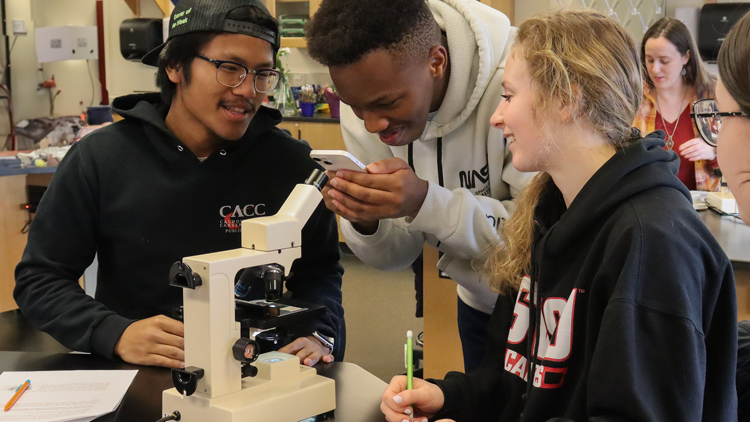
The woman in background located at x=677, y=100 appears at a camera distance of 355.5 centimeters.
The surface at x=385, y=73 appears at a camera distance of 187.6 centimeters.
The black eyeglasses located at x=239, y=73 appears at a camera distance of 203.4 centimeters.
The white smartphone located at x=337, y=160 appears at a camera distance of 177.7 centimeters.
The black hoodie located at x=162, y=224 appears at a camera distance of 204.7 centimeters.
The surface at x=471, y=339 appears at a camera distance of 217.5 centimeters.
